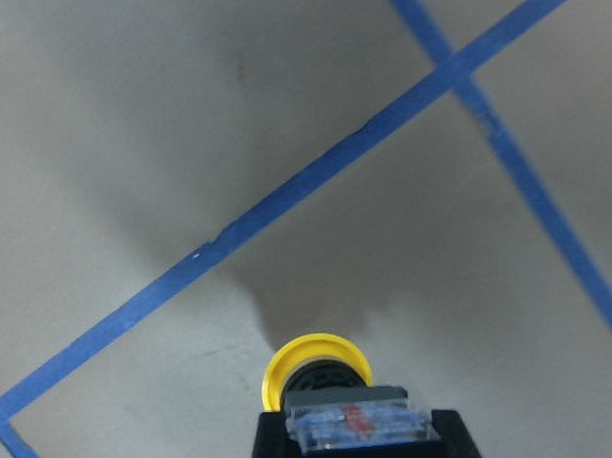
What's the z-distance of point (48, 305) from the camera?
0.25 m.
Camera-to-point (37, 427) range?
0.25 m.
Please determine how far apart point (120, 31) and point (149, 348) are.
0.13 m.
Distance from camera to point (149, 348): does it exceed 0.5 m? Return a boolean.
False
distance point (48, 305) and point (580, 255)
0.24 m.
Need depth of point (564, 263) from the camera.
0.26 m.
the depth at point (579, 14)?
0.25 m.
